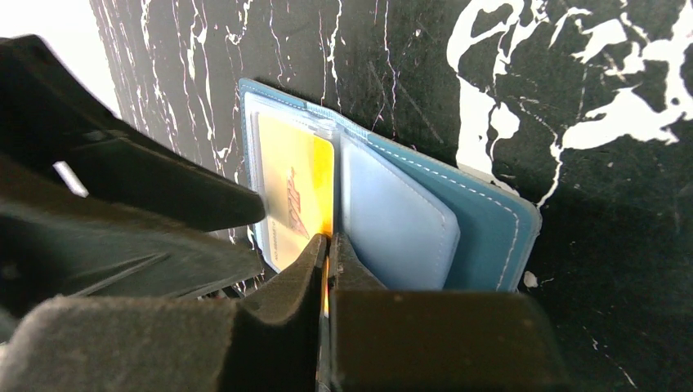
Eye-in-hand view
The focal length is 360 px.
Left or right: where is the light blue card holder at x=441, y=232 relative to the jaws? right
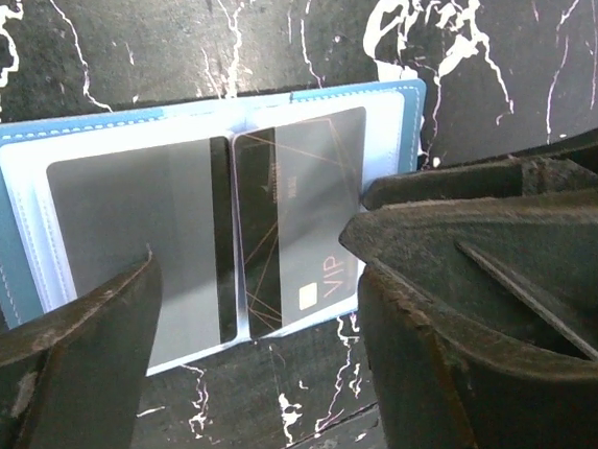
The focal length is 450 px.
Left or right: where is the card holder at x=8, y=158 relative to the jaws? left
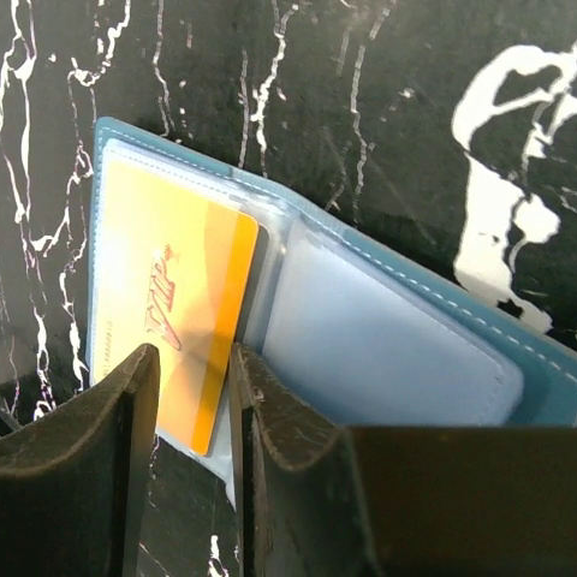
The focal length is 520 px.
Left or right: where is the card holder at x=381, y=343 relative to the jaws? right
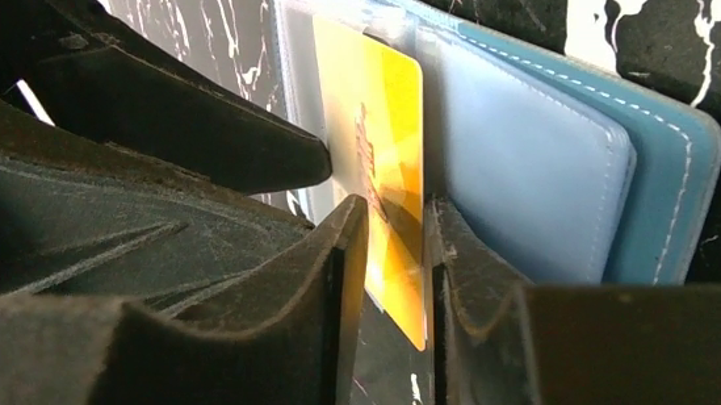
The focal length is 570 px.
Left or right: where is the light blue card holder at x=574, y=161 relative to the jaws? right
